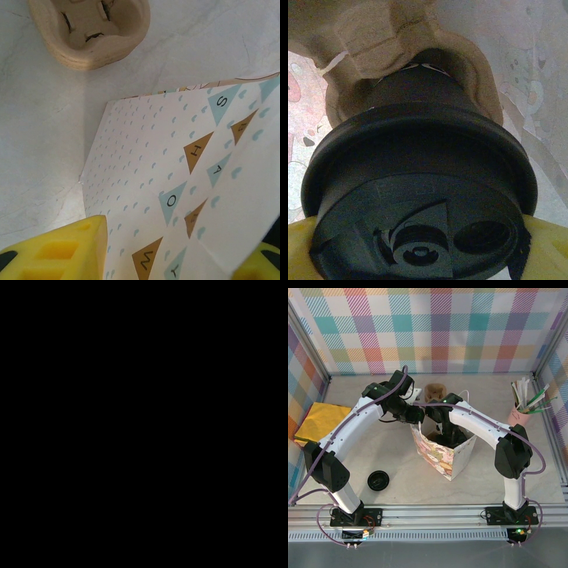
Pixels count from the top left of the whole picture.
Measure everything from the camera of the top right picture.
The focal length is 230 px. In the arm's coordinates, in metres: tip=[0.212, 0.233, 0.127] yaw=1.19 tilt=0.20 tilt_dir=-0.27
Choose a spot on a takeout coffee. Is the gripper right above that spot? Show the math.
Takeout coffee: at (417, 192)
Going straight down, the gripper lands at: (418, 227)
Gap right in the image ~ -0.001 m
Gap up in the image ~ 0.036 m
Image right, in the arm's axes = (cos(yaw), sin(yaw)) = (cos(1.19), sin(1.19)) = (0.372, 0.928)
Image up, in the arm's axes = (-sin(yaw), cos(yaw)) = (-0.928, 0.372)
Move = gap right * image right + gap up * image up = -0.001 * (0.372, 0.928) + 0.036 * (-0.928, 0.372) = (-0.034, 0.012) m
Goal = tip + move = (0.212, 0.233) + (-0.034, 0.012) = (0.178, 0.245) m
Distance to move = sqrt((-0.034)**2 + 0.012**2) = 0.036 m
Lined up (within 0.02 m)? 0.036 >= 0.02, so no
